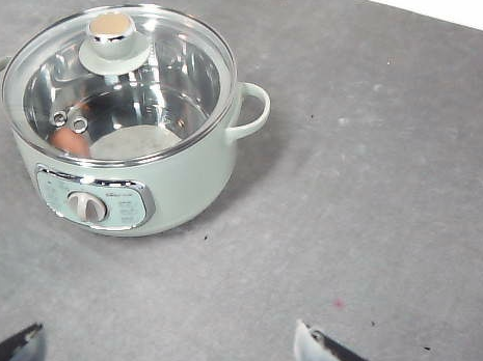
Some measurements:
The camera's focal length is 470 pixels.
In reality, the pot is two hundred forty-seven millimetres wide.
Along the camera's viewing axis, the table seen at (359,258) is five hundred five millimetres out.
